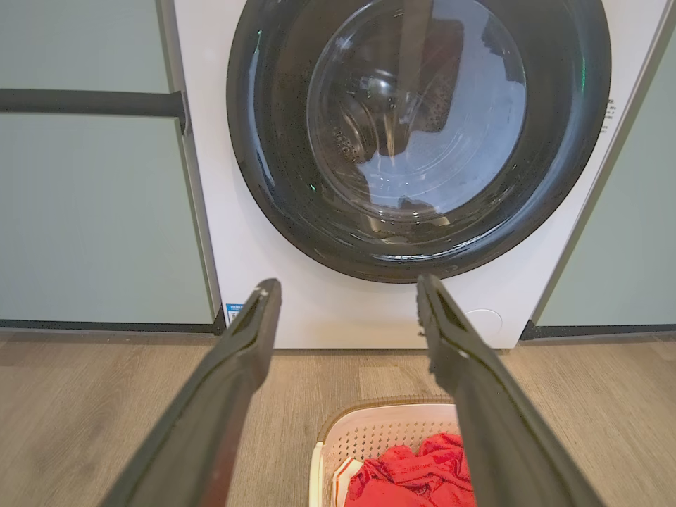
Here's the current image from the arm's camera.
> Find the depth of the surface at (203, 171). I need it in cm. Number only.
48.8
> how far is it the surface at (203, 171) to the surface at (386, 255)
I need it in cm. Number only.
29.4
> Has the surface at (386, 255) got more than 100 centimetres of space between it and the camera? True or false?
False.
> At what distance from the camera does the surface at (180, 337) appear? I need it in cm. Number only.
76.2
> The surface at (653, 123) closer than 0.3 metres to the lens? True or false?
False.
